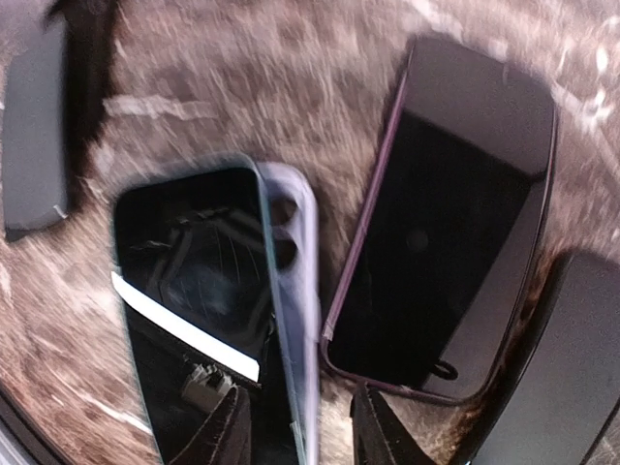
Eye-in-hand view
[request] How much distance lies between the point at 540,164 and the point at 53,381, point to point, in millimetres?
[reply] 286 millimeters.
[request] Tell me the distance between the camera and the point at 53,381. (in millimetres)
[reply] 155 millimeters.
[request] What's the distance from my viewpoint to the point at 534,284, in millimetres?
[reply] 119 millimeters.
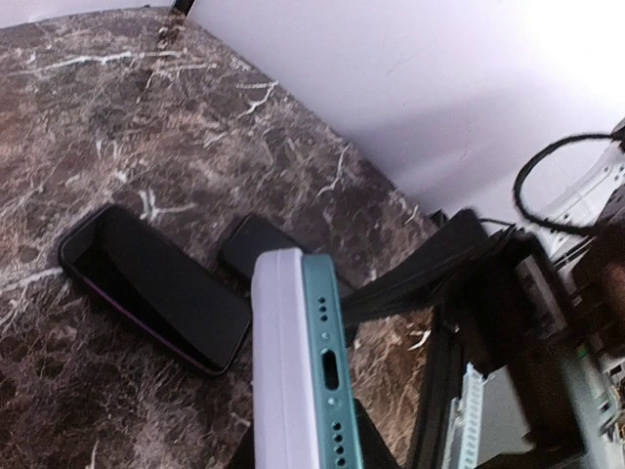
[request] How much distance lies between the point at 435,298 and the point at 457,91, point to point, in millimetres?
[reply] 494 millimeters.
[request] Tell me the distance between the camera and the point at 105,371. (in millimetres)
[reply] 180 millimeters.
[request] What's the distance from my viewpoint to the point at 451,211, in millimetres?
[reply] 634 millimeters.
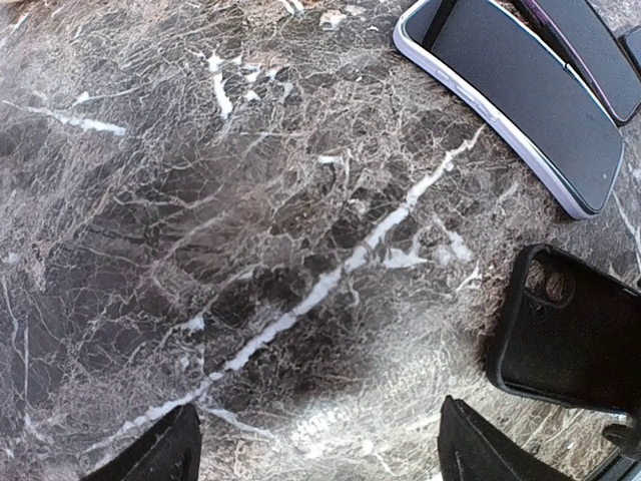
[request] How much distance lies between the point at 131,246 and the point at 261,166, point to point, in millimetres?
[reply] 72 millimeters.
[request] Tell me the distance between the camera and the point at 415,347. (in millimetres)
[reply] 147 millimeters.
[request] What's the distance from my viewpoint to the point at 125,203, in millimetres?
[reply] 148 millimeters.
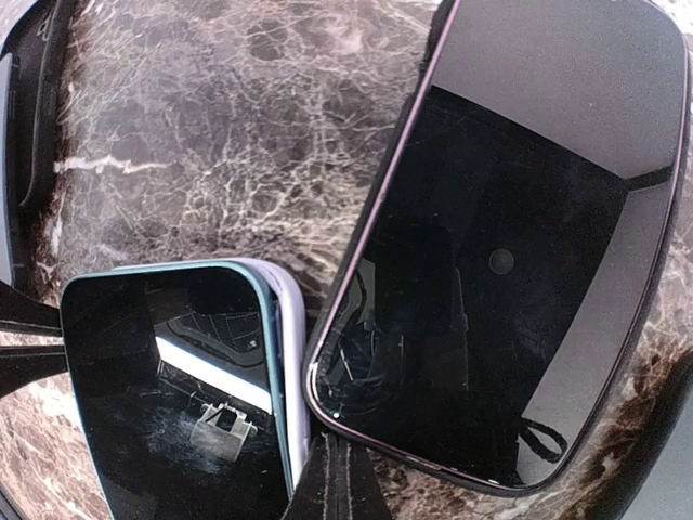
[request] How much distance lies between the point at 457,190 and the point at 618,472, point to point, in millimetres?
[reply] 97 millimeters.
[request] Tell me the distance between the camera and the point at 201,375. (in millimetres)
[reply] 90 millimeters.
[request] What's the distance from my viewpoint to the point at 104,133, in millimetres?
[reply] 125 millimeters.
